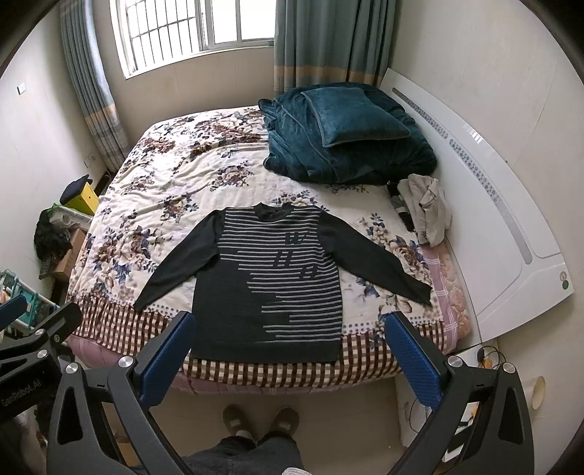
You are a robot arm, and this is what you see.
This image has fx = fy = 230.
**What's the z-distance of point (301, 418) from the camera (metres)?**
Point (301, 418) sits about 0.820 m away.

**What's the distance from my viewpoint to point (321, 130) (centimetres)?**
About 89.7 cm from the camera.

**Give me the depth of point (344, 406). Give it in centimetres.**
It's about 85.9 cm away.

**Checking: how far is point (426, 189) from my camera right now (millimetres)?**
It's about 797 mm away.

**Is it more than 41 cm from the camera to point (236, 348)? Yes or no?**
Yes

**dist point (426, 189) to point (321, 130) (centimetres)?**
Roughly 50.9 cm.

